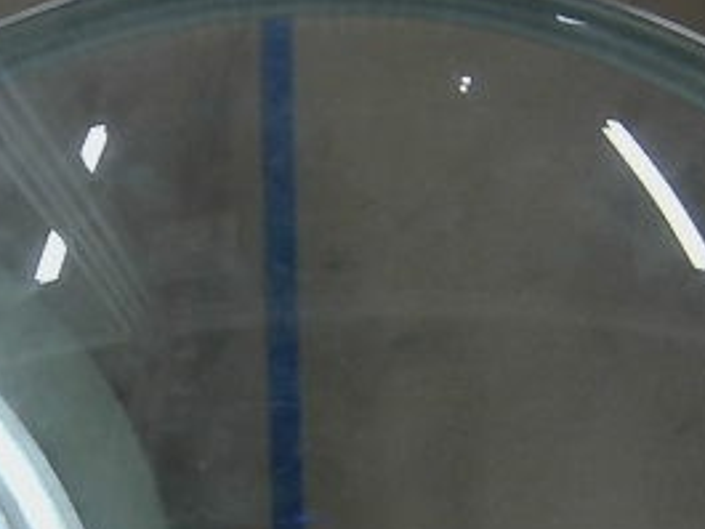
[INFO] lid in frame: True
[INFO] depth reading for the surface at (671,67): 8.5 inches
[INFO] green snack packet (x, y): Can't see any green snack packet
